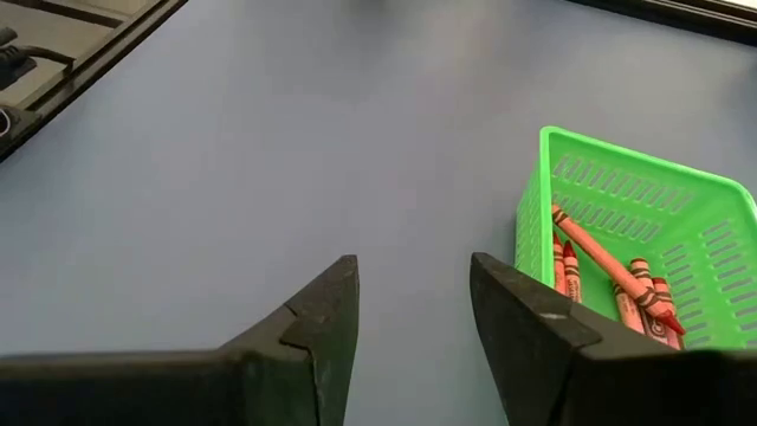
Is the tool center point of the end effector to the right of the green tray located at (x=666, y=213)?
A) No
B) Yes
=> A) No
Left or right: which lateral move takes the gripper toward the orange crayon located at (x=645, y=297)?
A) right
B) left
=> A) right
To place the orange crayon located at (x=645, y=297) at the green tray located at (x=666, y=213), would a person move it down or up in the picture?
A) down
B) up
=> B) up
